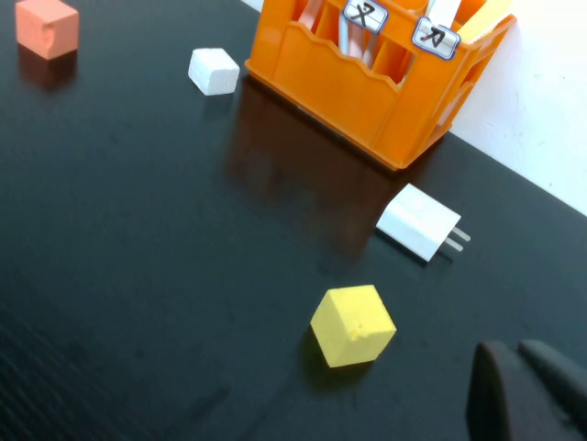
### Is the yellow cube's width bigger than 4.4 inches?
No

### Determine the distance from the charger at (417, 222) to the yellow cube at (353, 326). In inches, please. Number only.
5.4

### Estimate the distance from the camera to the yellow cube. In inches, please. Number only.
13.1

